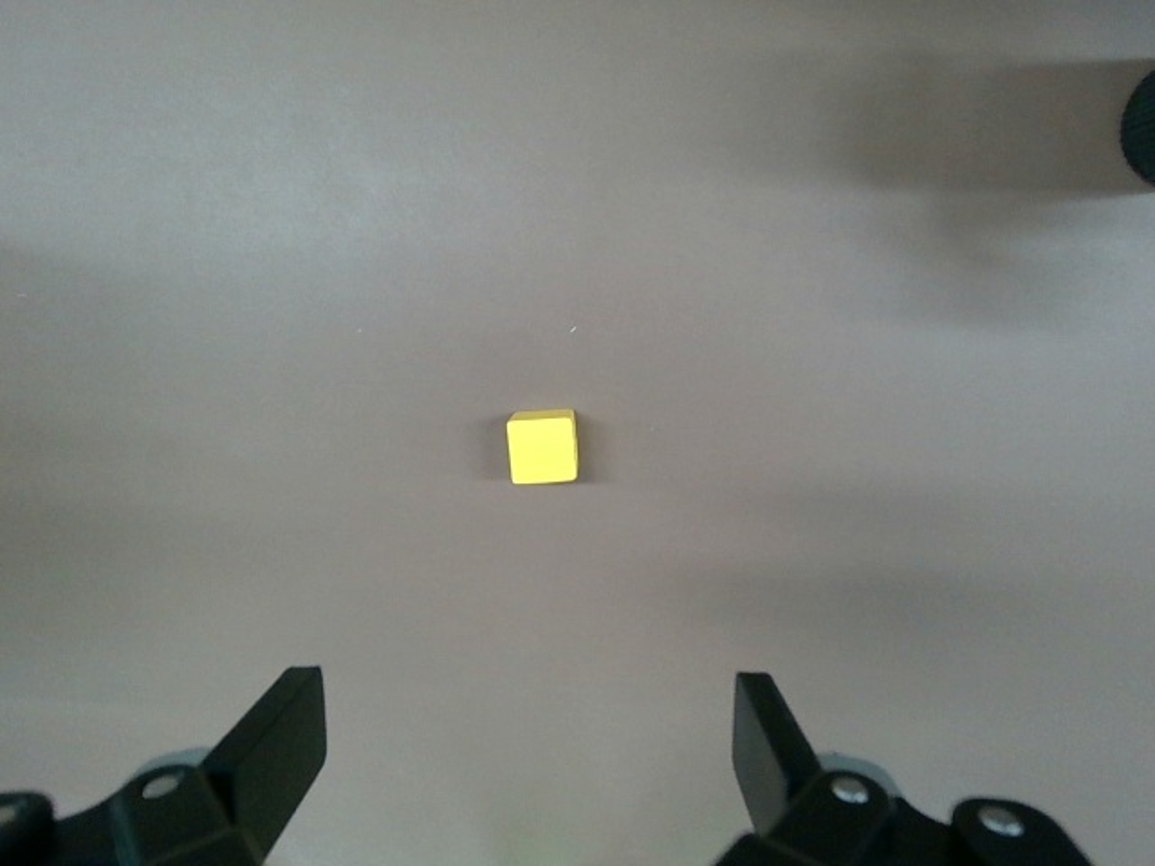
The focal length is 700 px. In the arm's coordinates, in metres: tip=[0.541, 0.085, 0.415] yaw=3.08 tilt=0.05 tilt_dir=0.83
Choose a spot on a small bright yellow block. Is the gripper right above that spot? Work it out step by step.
Small bright yellow block: pixel (544, 437)
Where the gripper would land: (577, 441)
Error right in the image ≈ -0.024 m
Error up in the image ≈ 0.004 m
Image right, in the arm's axes = (cos(yaw), sin(yaw)) = (cos(3.08), sin(3.08)) = (-0.998, 0.062)
Image up, in the arm's axes = (-sin(yaw), cos(yaw)) = (-0.062, -0.998)
Move = error right × image right + error up × image up = -0.024 × (-0.998, 0.062) + 0.004 × (-0.062, -0.998) = (0.024, -0.005) m
New position = tip + move = (0.541, 0.085) + (0.024, -0.005) = (0.565, 0.080) m
Distance to move = √(0.024² + (-0.005)²) = 0.025 m
Lined up (within 0.02 m)? 0.025 ≥ 0.02, so no
